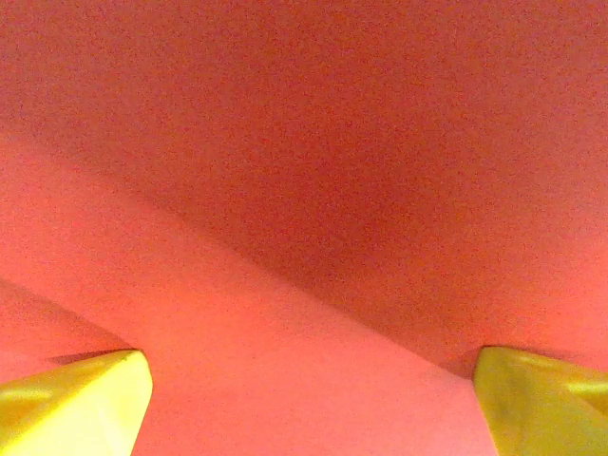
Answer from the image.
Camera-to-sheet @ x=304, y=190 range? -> Looks like 68 millimetres.
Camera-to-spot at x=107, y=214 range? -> Looks like 71 millimetres.
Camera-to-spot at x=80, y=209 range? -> Looks like 70 millimetres.
